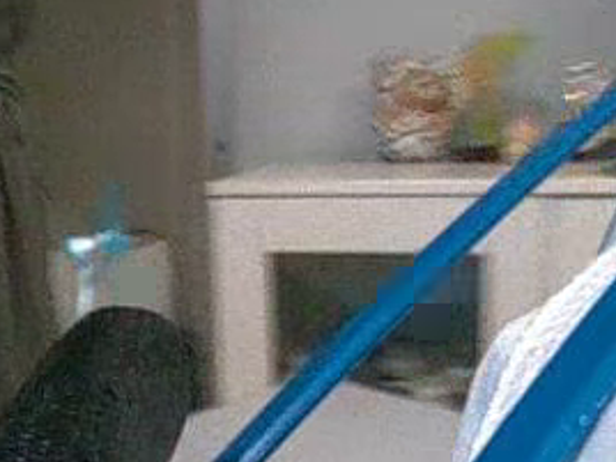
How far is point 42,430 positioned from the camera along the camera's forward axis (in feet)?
0.233

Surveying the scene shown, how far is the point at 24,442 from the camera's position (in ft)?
0.229

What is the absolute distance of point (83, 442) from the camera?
71mm

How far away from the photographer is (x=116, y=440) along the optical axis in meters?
0.073

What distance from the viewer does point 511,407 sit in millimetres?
87

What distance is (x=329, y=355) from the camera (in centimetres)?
11.6

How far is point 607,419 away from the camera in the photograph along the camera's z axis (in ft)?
0.250

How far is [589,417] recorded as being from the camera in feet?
0.249

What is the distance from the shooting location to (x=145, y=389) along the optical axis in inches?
3.27
